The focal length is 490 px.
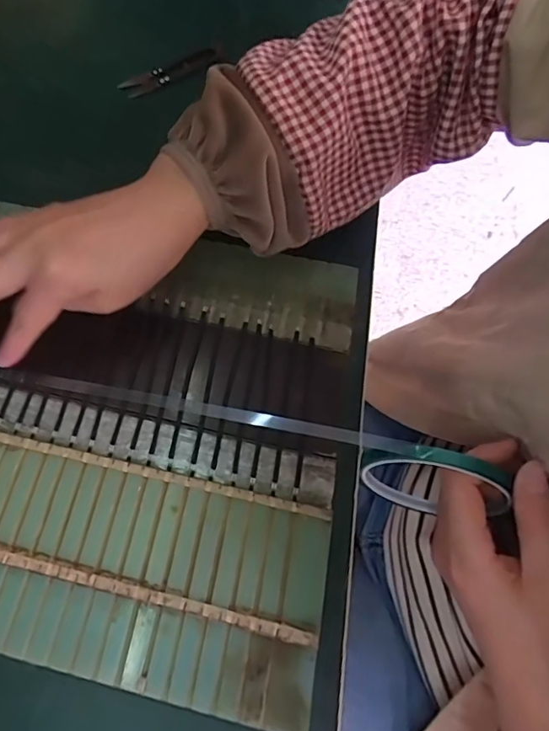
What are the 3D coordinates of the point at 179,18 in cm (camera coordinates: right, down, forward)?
(-8.9, -32.4, 40.5)

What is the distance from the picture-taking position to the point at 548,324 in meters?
0.264

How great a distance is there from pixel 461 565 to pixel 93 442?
0.206 m

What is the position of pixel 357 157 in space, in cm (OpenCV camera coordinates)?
(4.9, -12.9, 29.1)

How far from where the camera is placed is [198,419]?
29.7cm

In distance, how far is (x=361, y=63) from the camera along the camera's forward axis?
25.3 cm

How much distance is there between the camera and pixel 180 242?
0.856 ft

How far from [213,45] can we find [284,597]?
1.412ft

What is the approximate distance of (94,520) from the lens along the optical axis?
10.64 inches

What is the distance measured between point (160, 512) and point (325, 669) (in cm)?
11.1

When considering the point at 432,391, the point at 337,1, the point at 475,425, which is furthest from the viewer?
the point at 337,1

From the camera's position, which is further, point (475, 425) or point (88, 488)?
point (475, 425)

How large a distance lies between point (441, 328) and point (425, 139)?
14.3cm

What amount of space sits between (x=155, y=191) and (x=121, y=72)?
0.225 metres

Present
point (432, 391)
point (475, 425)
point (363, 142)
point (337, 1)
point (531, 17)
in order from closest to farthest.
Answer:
point (531, 17) → point (363, 142) → point (475, 425) → point (432, 391) → point (337, 1)

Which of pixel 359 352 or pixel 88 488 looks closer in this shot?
pixel 88 488

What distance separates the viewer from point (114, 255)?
0.240 m

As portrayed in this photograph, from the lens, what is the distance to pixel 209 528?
27.7 centimetres

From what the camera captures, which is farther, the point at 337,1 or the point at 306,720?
the point at 337,1

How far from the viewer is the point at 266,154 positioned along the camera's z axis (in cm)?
25.0

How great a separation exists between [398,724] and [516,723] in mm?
141

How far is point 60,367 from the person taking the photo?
29.4 cm

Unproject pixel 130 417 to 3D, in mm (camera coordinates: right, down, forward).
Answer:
(-90, 30, 294)
